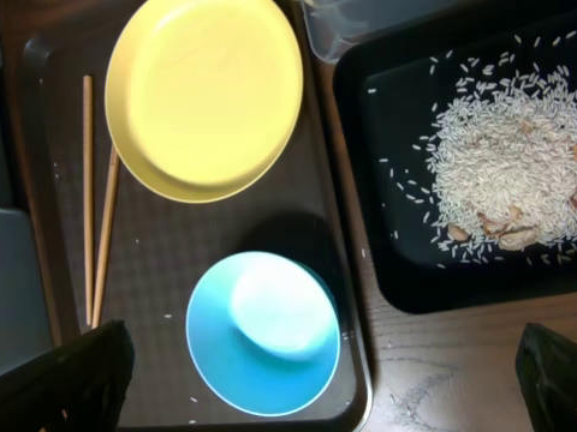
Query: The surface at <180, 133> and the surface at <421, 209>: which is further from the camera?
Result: surface at <180, 133>
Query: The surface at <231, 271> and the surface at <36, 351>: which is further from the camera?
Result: surface at <36, 351>
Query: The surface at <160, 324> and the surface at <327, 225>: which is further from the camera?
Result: surface at <160, 324>
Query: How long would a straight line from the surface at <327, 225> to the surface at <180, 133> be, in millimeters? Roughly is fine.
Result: 156
